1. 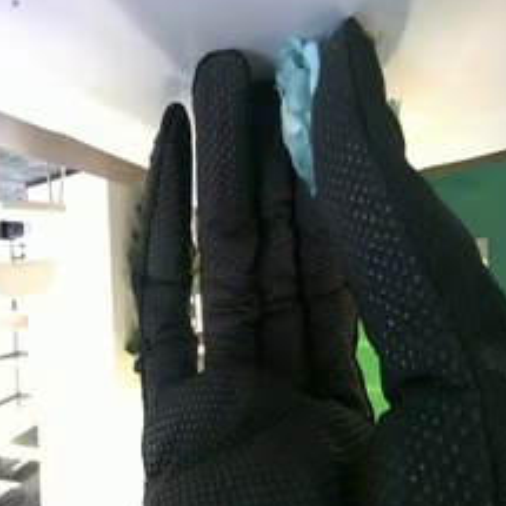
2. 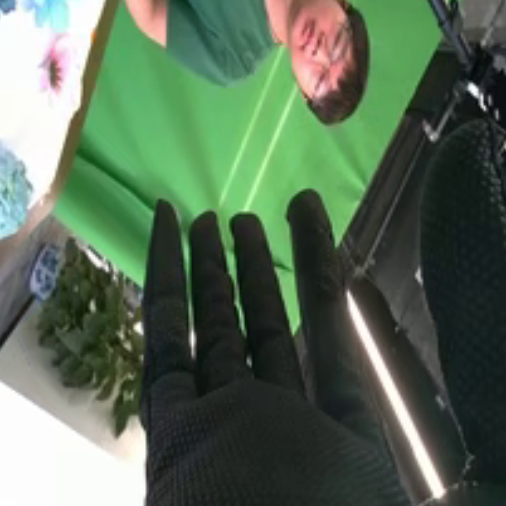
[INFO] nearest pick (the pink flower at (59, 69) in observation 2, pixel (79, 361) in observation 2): The pink flower at (59, 69) in observation 2.
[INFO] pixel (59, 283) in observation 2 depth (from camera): 2.74 m.
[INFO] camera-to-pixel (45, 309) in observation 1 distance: 2.85 m.
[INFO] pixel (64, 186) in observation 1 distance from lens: 2.80 m.
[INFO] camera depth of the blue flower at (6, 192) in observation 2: 0.25 m.
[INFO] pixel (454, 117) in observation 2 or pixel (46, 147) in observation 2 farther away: Pixel (454, 117) in observation 2.
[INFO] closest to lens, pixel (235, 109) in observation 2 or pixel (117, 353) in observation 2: Pixel (235, 109) in observation 2.
